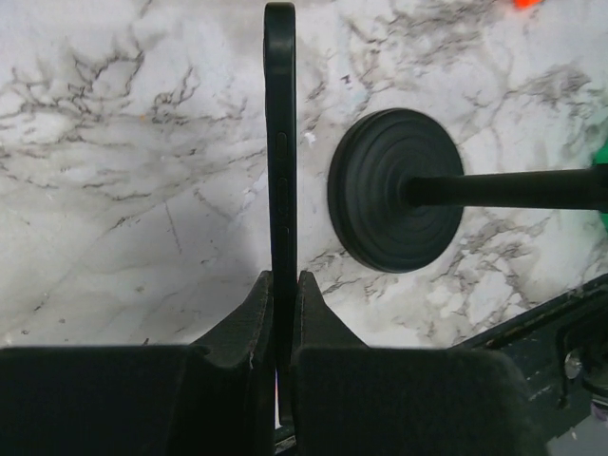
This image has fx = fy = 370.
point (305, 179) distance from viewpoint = 9 inches
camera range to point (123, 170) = 7 inches
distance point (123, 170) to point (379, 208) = 6 inches
